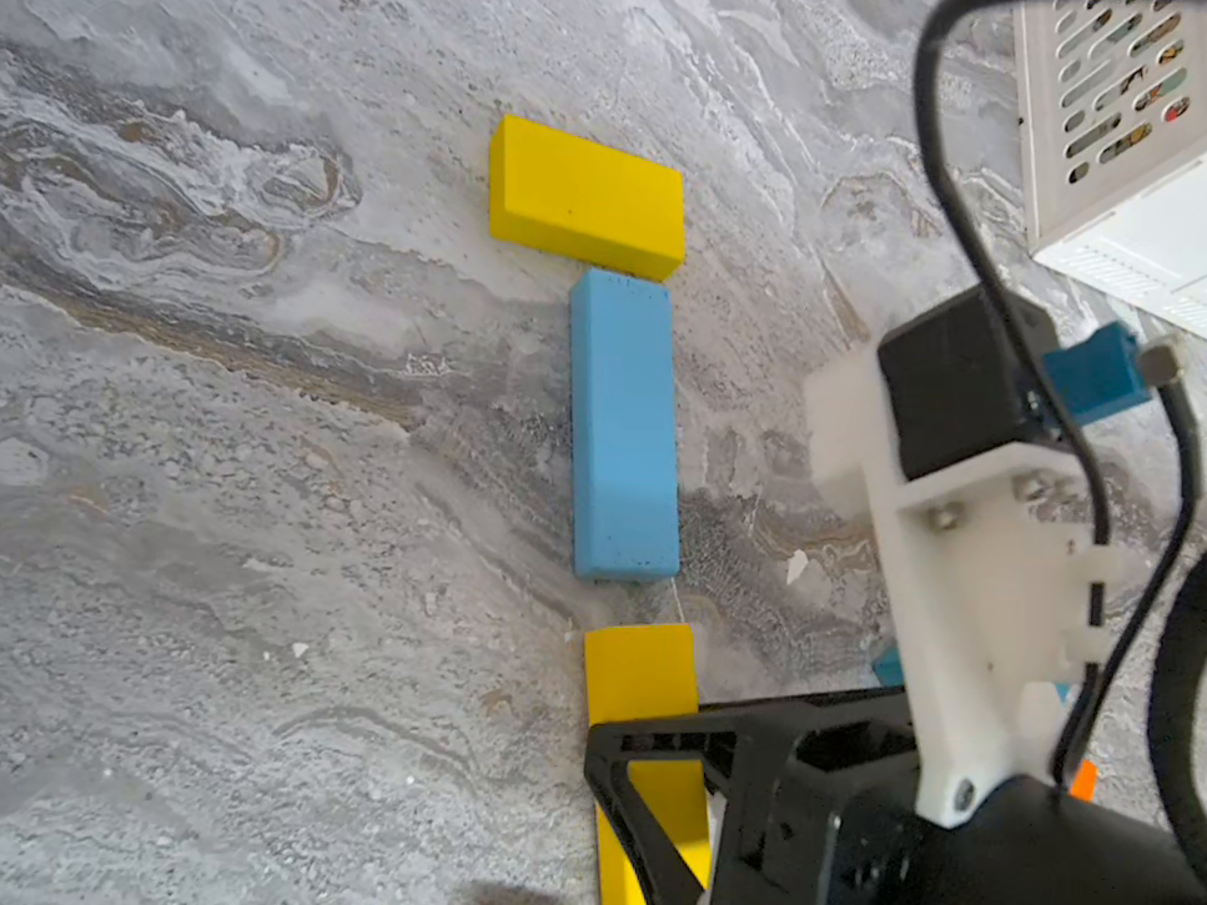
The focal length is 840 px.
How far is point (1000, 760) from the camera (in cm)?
16.2
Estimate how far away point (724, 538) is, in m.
0.275
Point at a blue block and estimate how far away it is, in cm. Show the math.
Location: (624, 431)
Opposite edges: (623, 274), (627, 579)
Apparent size = √((627 − 623)² + (579 − 274)²) = 305 px
Actual size ≈ 8.7 cm
Distance = focal length × actual size ÷ apparent size = 840 × 8.7 ÷ 305 = 24.0 cm
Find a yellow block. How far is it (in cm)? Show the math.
Location: (583, 202)
Opposite edges: (490, 173), (683, 227)
Apparent size = √((683 − 490)² + (227 − 173)²) = 200 px
Actual size ≈ 6.0 cm
Distance = focal length × actual size ÷ apparent size = 840 × 6.0 ÷ 200 = 25.2 cm
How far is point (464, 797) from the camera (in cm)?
22.1
